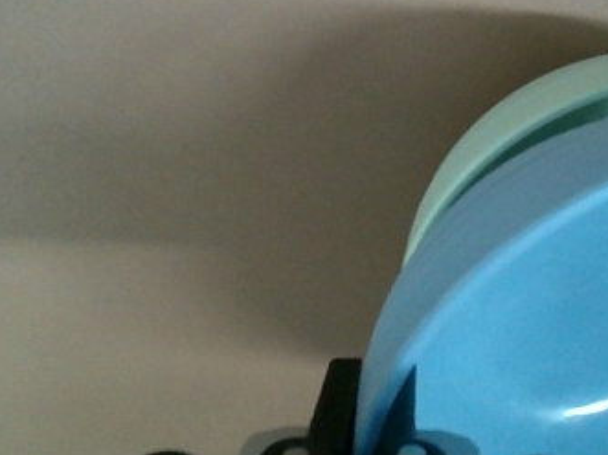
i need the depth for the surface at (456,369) It's 18.2cm away.
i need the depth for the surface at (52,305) It's 26.2cm away.
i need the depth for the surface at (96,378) It's 28.2cm away.
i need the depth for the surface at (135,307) It's 26.1cm away.
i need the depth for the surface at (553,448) It's 18.8cm away.
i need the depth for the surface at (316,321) It's 26.1cm away.
